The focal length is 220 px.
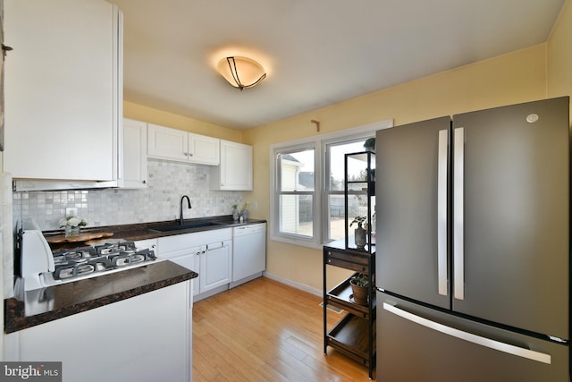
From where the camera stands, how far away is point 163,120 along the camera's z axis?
299 centimetres

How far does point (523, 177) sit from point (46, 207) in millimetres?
3626

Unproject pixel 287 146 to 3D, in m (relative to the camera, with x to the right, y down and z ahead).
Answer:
(0.02, -0.65, 3.26)

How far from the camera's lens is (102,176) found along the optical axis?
108 centimetres

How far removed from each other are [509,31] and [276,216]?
9.63 feet

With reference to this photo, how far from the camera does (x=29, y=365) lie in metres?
0.80

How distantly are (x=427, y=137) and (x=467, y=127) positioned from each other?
0.19 m

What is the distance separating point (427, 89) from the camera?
6.86ft

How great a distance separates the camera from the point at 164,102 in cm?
269

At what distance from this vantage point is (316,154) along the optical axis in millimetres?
2955

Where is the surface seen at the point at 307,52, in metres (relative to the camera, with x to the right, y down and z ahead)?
(0.16, -1.06, 1.72)

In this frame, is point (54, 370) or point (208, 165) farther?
point (208, 165)

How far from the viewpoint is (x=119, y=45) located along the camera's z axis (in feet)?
3.71

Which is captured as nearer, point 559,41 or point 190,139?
point 559,41

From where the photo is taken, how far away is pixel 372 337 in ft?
5.58

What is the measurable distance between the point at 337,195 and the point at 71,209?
291cm

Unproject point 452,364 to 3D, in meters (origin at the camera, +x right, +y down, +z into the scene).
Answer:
(0.90, 0.93, 1.21)

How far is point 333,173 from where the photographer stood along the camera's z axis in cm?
288

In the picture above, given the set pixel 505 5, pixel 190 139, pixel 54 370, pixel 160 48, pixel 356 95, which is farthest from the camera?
pixel 190 139

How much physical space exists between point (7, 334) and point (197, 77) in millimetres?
2036

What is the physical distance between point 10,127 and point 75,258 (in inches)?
32.3

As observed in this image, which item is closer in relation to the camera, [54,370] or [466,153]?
[54,370]

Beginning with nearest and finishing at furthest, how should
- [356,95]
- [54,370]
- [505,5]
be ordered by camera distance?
[54,370]
[505,5]
[356,95]
